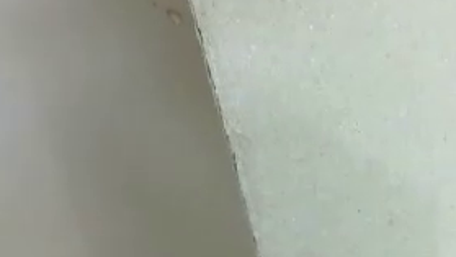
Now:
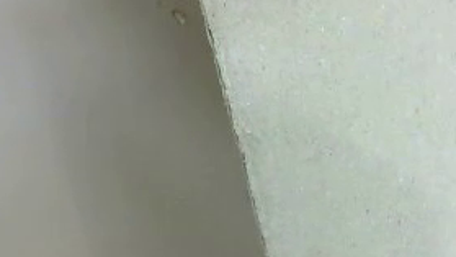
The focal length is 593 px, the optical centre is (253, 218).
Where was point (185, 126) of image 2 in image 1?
[180, 128]
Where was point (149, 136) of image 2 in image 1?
[144, 138]
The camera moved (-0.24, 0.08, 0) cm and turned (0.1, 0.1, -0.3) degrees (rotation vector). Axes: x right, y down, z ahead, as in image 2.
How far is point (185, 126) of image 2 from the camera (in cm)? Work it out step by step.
Same point in image 1: (180, 128)
Lens distortion: small
Without the rotation = (180, 128) rotated by (-0.1, -0.1, 0.3) degrees = (179, 129)
Disparity in x = 179 - 185 = -6 px, too small to triangulate
Estimated depth: about 23.6 cm
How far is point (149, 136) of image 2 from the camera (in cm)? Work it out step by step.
Same point in image 1: (144, 138)
Lens distortion: small
Without the rotation = (144, 138) rotated by (-0.1, -0.1, 0.3) degrees = (143, 138)
Disparity in x = 143 - 149 = -6 px, too small to triangulate
Estimated depth: about 23.4 cm
